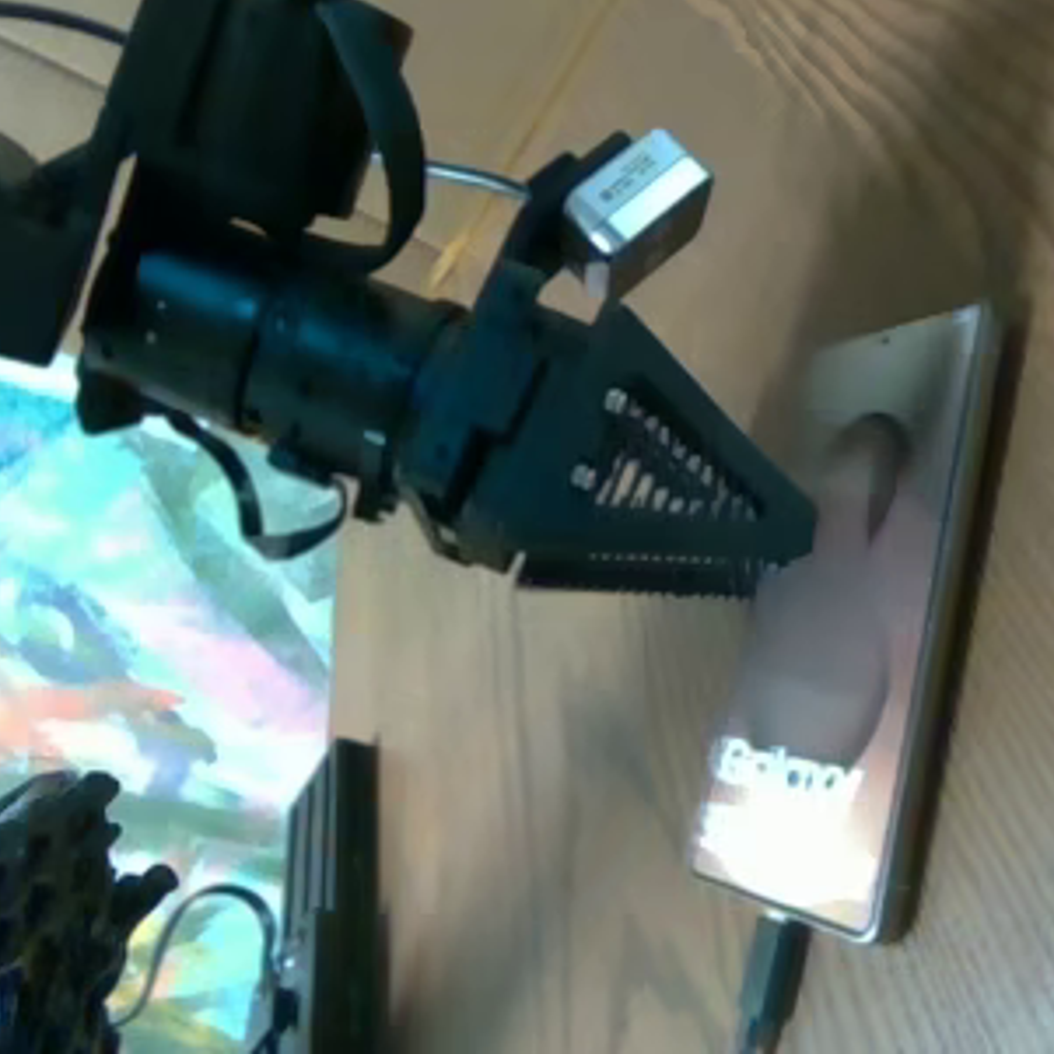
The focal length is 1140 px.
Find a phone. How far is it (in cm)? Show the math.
Pixel: (835, 723)
Endpoints: (797, 916), (897, 329)
Size in pixels = sqrt((897 - 797)^2 + (916 - 329)^2) = 595 px
Physical size ≈ 15.9 cm
Depth = focal length * physical size / size in pixels = 1140 * 15.9 / 595 = 30.5 cm
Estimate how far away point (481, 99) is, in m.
0.806
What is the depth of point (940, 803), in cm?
25.9
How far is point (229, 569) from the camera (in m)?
0.988
